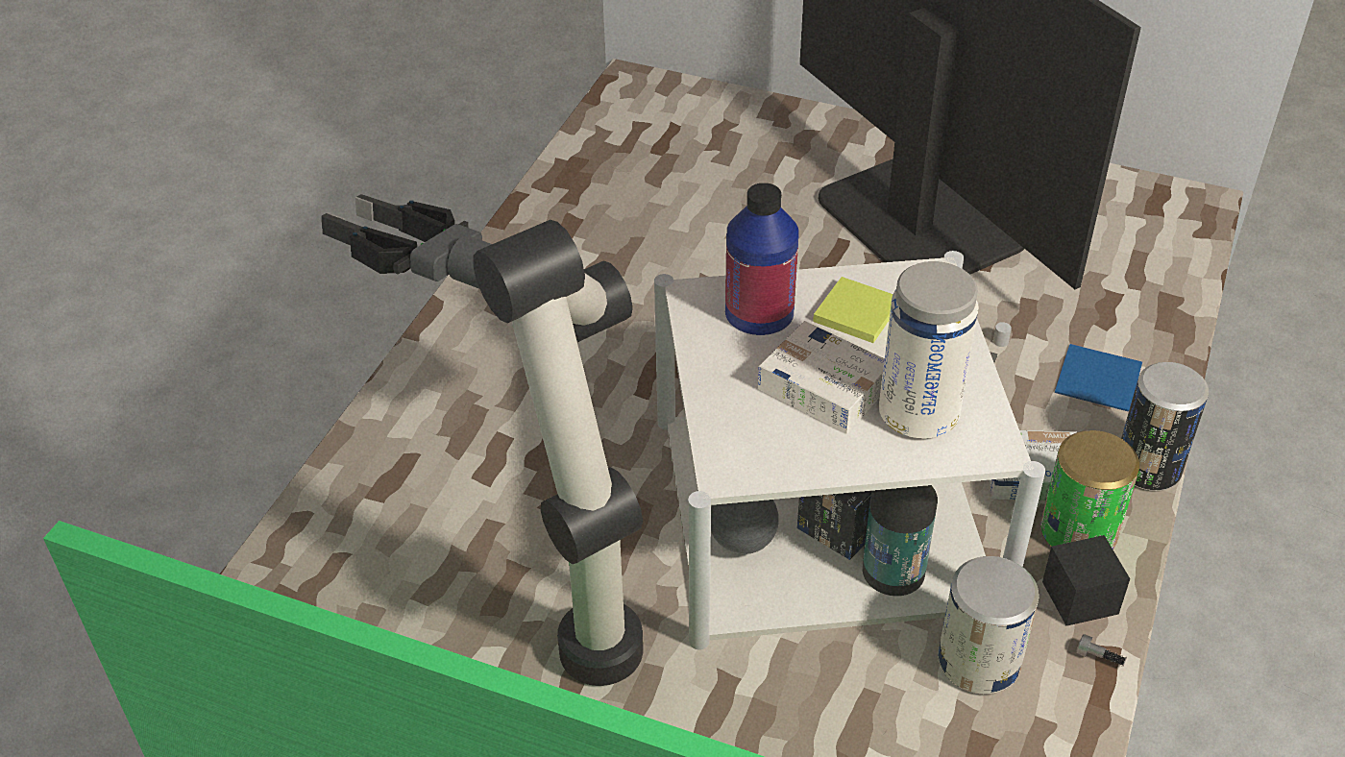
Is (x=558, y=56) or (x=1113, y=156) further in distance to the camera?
(x=558, y=56)

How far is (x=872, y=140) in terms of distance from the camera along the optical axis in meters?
1.956

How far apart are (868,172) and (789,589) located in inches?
25.91

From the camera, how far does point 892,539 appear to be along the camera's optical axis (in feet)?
4.501

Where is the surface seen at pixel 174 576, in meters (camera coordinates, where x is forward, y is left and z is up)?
(1.188, 0.387, -0.154)

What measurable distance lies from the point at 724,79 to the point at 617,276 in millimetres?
750

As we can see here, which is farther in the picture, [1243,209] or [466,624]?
[1243,209]

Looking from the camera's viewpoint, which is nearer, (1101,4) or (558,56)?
(1101,4)

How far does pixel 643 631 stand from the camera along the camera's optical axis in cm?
141.0

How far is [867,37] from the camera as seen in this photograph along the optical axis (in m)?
1.783

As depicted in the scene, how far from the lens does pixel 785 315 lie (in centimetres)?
140.1

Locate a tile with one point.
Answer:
(855,309)

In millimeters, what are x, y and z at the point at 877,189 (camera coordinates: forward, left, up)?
(1866, -251, 231)

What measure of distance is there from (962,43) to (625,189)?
465mm

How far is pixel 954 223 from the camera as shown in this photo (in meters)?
1.818

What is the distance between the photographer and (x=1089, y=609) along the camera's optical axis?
140.0 cm

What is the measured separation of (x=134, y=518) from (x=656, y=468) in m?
1.221

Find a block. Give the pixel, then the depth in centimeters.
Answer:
[1086,580], 138.0 centimeters

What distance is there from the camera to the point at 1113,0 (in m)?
1.772
